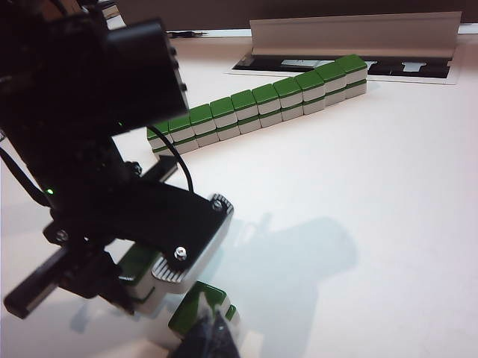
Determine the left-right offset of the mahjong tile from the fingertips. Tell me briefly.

About 76 mm to the left, I think.

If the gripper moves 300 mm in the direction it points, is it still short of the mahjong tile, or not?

No.

